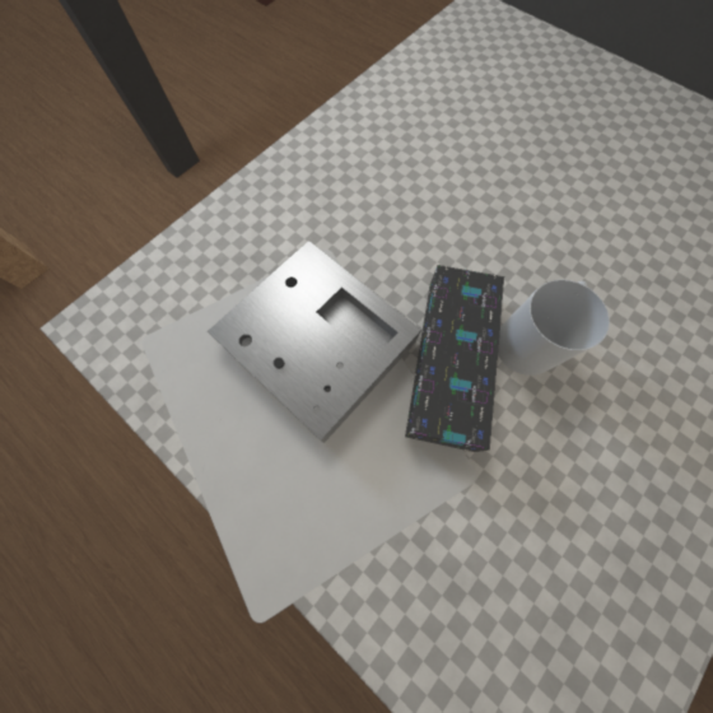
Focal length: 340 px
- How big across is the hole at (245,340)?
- 2 cm.
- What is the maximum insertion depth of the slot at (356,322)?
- 3 cm.
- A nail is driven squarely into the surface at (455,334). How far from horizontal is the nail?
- 90°.
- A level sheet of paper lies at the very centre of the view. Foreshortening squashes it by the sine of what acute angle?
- 71°.
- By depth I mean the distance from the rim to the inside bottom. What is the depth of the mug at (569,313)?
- 11 cm.
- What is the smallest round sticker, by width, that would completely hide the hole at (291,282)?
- 2 cm.
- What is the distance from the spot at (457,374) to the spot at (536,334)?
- 10 cm.
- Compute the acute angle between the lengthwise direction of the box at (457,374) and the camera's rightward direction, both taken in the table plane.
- 78°.
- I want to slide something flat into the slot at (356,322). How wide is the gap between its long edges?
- 5 cm.
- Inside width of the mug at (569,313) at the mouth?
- 9 cm.
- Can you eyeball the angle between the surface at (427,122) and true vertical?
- 90°.
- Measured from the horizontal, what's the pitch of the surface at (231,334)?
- 0°.
